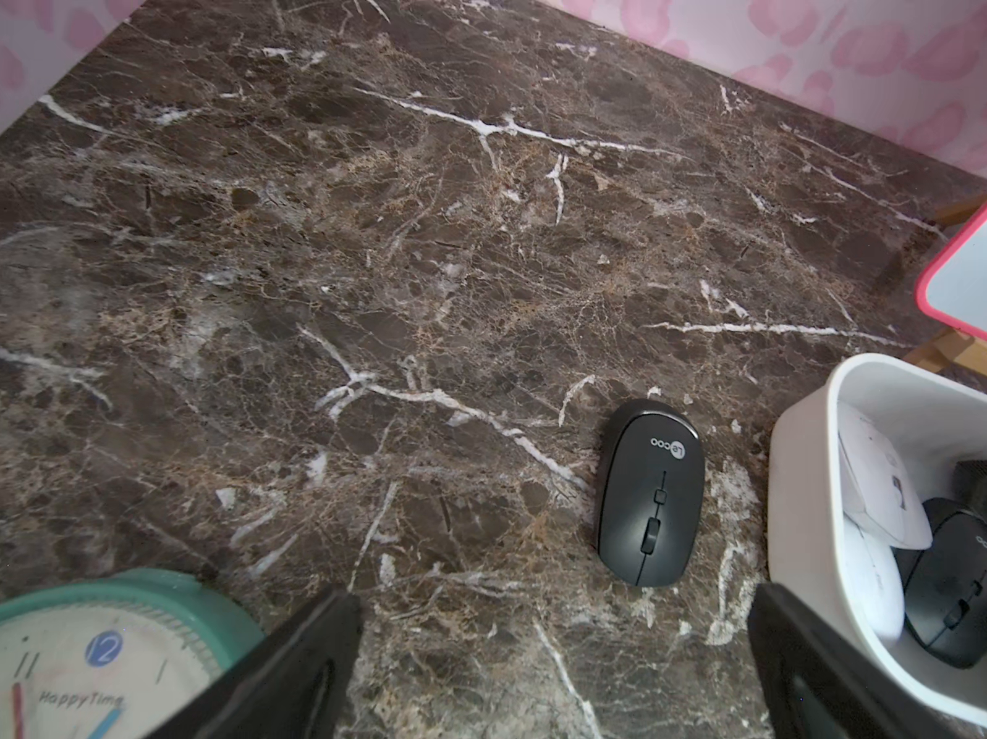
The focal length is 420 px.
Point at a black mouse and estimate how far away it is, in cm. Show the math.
Location: (649, 493)
Edges: (594, 484), (702, 502)
Apparent span = sqrt((702 - 594)**2 + (502 - 484)**2) = 109 px
True span ~ 5.9 cm
Depth = focal length * true span / apparent span = 420 * 5.9 / 109 = 22.7 cm
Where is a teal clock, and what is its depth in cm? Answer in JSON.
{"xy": [84, 649], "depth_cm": 14.5}
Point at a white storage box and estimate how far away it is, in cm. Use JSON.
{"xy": [802, 513], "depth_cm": 21.8}
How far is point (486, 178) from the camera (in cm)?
31.6
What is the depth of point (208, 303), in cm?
23.1
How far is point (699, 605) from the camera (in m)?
0.23
